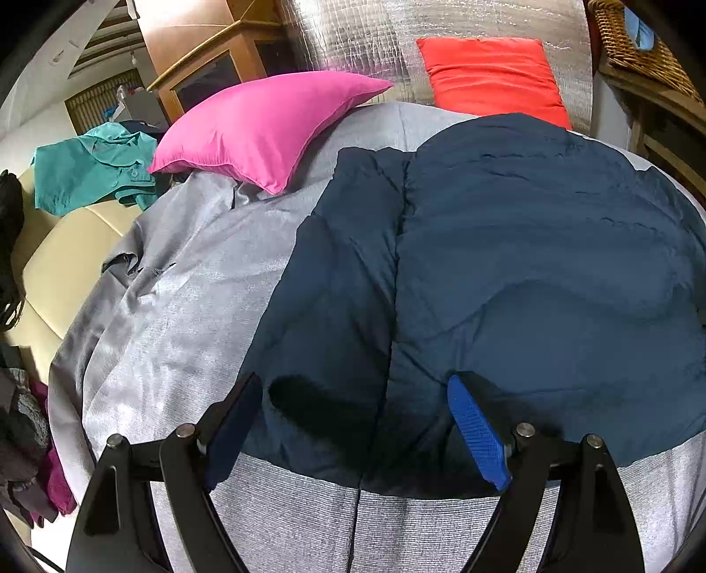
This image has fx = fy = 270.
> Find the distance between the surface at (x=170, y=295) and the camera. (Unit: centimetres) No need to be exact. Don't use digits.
Twenty-nine centimetres
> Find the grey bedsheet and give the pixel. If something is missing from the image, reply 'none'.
(x=185, y=308)
